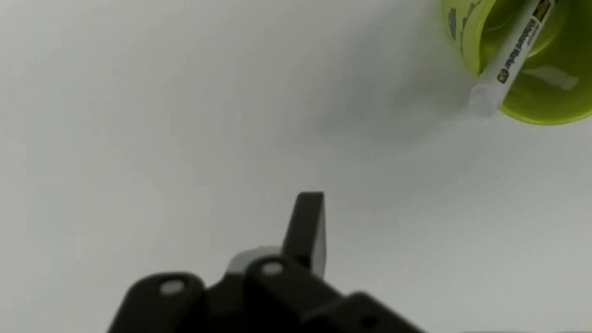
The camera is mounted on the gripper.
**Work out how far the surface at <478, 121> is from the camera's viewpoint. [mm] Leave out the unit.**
382

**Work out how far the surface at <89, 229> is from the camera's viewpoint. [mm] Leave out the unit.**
434

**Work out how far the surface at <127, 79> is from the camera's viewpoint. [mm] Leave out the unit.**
380

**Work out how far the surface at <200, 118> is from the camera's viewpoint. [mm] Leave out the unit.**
391

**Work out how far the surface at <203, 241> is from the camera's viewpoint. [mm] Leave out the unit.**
436

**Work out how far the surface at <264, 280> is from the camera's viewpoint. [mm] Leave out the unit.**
114

